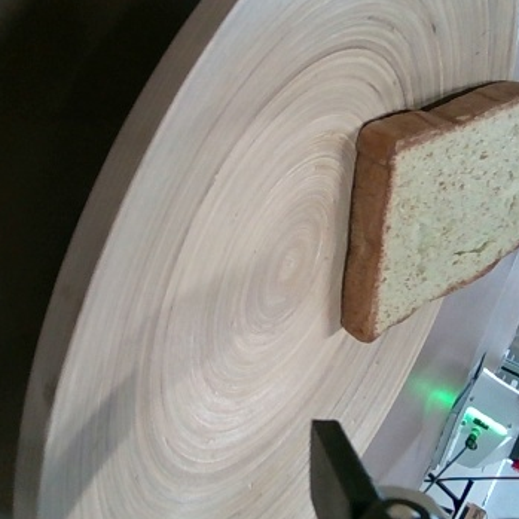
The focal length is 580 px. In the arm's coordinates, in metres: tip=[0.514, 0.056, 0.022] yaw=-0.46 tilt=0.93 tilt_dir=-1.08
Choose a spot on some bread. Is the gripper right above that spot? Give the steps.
Bread: pixel (454, 177)
Where the gripper would land: (128, 421)
Offset right in the image ≈ 0.186 m
Offset up in the image ≈ 0.011 m
Image right, in the arm's axes = (cos(yaw), sin(yaw)) = (cos(-0.46), sin(-0.46)) = (0.896, -0.444)
Image up, in the arm's axes = (-sin(yaw), cos(yaw)) = (0.444, 0.896)
Move = offset right × image right + offset up × image up = 0.186 × (0.896, -0.444) + 0.011 × (0.444, 0.896) = (0.172, -0.073) m
Goal = tip + move = (0.514, 0.056) + (0.172, -0.073) = (0.686, -0.017) m
Length of the move = √(0.172² + (-0.073)²) = 0.187 m
Lined up (within 0.02 m)? 0.187 ≥ 0.02, so no
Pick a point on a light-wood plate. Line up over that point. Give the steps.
Light-wood plate: pixel (194, 351)
Where the gripper would land: (128, 421)
Offset right in the image ≈ 0.040 m
Offset up in the image ≈ -0.009 m (measured parallel to the ground, though from here the point appears above the landing spot)
Image right, in the arm's axes = (cos(yaw), sin(yaw)) = (cos(-0.46), sin(-0.46)) = (0.896, -0.444)
Image up, in the arm's axes = (-sin(yaw), cos(yaw)) = (0.444, 0.896)
Move = offset right × image right + offset up × image up = 0.040 × (0.896, -0.444) + (-0.009) × (0.444, 0.896) = (0.032, -0.026) m
Goal = tip + move = (0.514, 0.056) + (0.032, -0.026) = (0.546, 0.030) m
Length of the move = √(0.032² + (-0.026)²) = 0.041 m
Lined up before moving (within 0.02 m)? 0.041 ≥ 0.02, so no
